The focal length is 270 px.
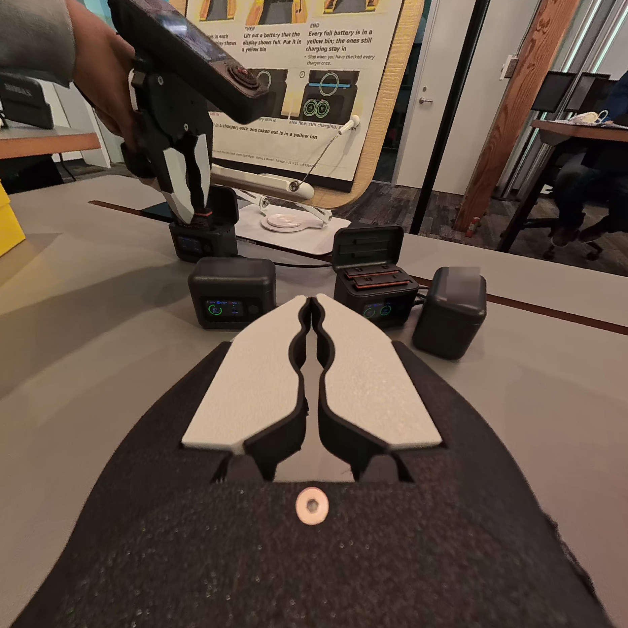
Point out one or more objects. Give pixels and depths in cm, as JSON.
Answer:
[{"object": "closed charger", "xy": [231, 289], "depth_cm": 24.0}, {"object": "grey table", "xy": [94, 342], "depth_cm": 24.8}, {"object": "opened charger", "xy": [374, 282], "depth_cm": 25.2}]

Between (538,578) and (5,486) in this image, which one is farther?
(5,486)

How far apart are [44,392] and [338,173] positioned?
1.084ft

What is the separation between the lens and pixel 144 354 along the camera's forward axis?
241 millimetres

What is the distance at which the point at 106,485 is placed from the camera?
0.06 m

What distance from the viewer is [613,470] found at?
0.608ft

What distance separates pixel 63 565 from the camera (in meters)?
0.04

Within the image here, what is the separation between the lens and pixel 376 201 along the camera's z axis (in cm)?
302.3

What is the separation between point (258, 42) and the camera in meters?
0.32

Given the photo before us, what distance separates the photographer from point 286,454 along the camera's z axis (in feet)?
0.24

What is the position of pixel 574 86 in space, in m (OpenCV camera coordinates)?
(2.579, -2.244, 2.717)

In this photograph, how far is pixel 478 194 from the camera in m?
2.19

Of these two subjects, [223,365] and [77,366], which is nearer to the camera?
[223,365]

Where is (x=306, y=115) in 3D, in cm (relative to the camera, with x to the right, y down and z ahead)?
(-0.9, -22.4, 30.9)

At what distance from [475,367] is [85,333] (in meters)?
0.37

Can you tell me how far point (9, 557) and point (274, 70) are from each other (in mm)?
455

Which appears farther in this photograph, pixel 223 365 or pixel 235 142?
pixel 235 142
